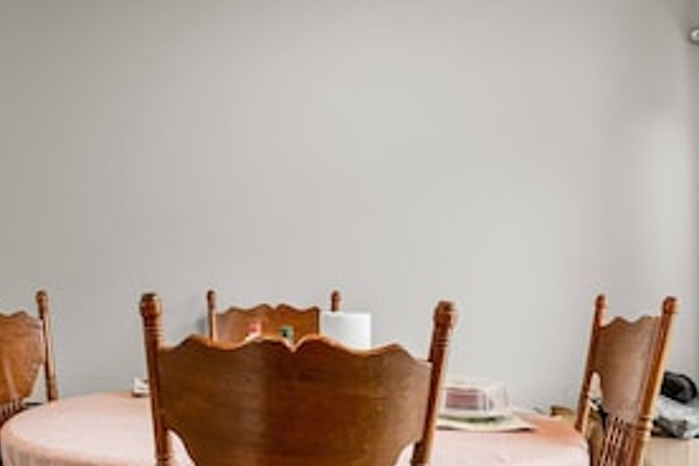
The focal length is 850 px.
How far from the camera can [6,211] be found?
327cm

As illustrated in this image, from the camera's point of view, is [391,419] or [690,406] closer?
[391,419]

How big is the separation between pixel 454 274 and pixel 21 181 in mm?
1731

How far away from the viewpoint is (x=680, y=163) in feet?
11.2

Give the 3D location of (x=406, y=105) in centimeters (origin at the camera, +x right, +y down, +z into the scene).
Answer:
(21, -49, 339)

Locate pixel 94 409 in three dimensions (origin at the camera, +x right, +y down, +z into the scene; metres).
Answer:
(-0.69, 0.48, 2.24)

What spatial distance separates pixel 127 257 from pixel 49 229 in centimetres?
33

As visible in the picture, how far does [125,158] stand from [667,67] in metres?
2.13

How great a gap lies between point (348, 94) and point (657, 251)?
52.6 inches

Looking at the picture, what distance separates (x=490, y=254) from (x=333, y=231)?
61 centimetres

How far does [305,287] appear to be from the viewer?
10.9ft

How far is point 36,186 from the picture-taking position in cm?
329

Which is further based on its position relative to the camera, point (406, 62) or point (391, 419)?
point (406, 62)

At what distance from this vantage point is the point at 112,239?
10.8 ft

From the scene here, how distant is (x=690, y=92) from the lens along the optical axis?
135 inches

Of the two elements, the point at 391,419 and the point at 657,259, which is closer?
the point at 391,419

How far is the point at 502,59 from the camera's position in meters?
3.42

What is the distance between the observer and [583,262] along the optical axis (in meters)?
3.38

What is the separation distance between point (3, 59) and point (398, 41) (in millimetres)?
1551

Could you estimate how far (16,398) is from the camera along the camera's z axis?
7.77 ft

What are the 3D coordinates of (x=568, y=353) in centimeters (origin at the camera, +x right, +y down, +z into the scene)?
(84, 47, 334)
